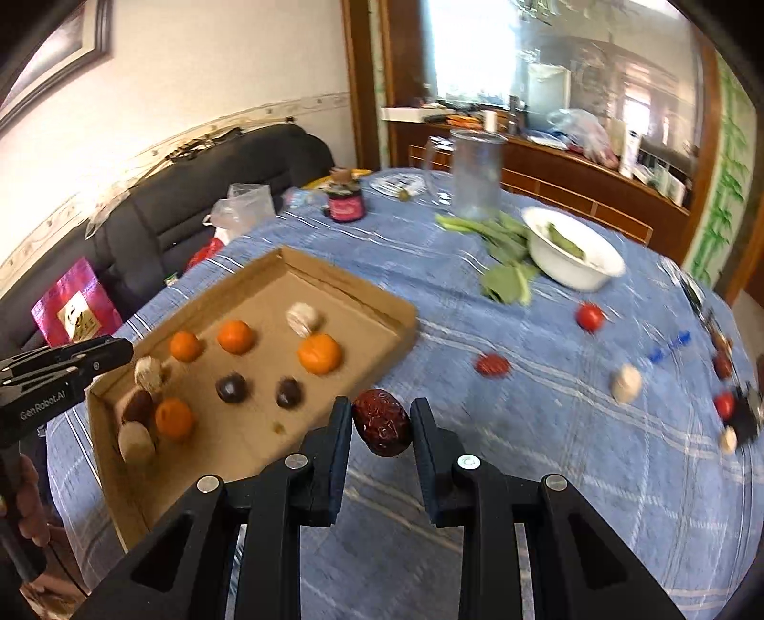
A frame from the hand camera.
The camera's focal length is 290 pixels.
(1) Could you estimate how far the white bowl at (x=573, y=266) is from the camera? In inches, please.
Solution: 10.8 inches.
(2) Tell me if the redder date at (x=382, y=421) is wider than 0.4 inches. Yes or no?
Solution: Yes.
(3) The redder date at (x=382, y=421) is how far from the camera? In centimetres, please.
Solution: 10.9 centimetres.
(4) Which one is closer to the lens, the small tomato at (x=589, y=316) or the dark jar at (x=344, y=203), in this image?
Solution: The small tomato.
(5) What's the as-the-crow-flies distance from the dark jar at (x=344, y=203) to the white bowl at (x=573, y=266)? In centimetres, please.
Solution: 33.7 centimetres.
